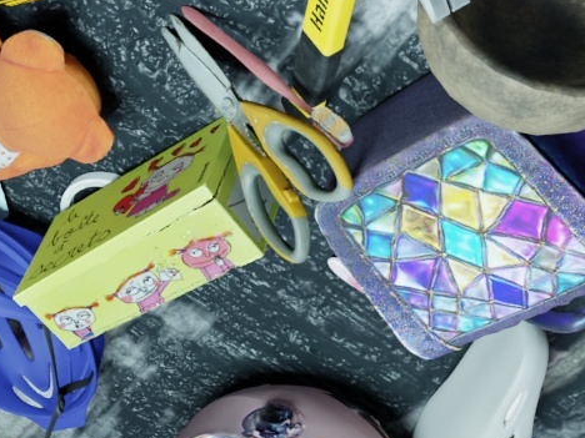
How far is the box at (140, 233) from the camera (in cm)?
96.2
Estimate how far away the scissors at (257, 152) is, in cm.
87.6
